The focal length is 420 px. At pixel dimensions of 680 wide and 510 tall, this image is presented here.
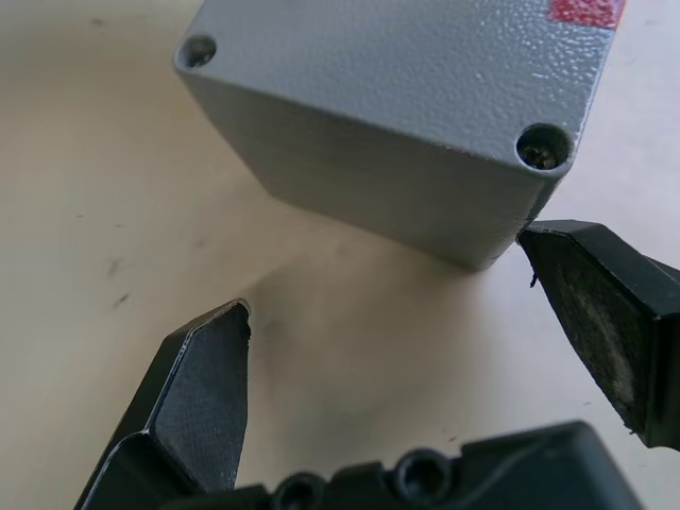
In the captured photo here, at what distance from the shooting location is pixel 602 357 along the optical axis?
0.247 ft

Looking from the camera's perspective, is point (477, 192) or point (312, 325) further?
point (312, 325)

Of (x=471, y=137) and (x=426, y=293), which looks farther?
(x=426, y=293)

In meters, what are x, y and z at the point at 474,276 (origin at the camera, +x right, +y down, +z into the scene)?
(0.037, 0.007, 0.115)

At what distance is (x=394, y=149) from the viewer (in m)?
0.072

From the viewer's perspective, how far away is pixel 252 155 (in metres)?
0.102

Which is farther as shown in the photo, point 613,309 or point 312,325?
point 312,325

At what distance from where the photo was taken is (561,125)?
0.065 metres

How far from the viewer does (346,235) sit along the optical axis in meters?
0.123

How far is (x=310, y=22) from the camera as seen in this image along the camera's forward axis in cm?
7.6

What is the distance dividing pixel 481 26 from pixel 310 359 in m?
0.087

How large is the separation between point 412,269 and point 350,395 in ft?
0.127

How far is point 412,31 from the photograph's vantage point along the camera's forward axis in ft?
0.240

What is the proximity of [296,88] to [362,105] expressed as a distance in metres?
0.012

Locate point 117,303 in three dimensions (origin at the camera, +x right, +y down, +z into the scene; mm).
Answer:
(-68, 16, 125)

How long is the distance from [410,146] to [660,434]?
0.203 ft

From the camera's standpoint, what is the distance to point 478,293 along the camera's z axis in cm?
11.3

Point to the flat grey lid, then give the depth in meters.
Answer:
(426, 64), 0.071 meters
